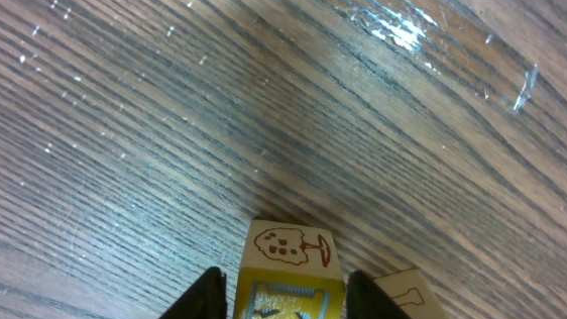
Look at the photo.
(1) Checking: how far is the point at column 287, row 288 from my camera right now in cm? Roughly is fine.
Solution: Approximately 9 cm
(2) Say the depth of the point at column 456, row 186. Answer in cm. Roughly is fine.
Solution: Approximately 12 cm
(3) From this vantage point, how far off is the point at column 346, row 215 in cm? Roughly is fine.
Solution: Approximately 12 cm
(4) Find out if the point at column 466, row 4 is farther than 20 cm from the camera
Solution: No
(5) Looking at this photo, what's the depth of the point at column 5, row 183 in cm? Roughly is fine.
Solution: Approximately 12 cm
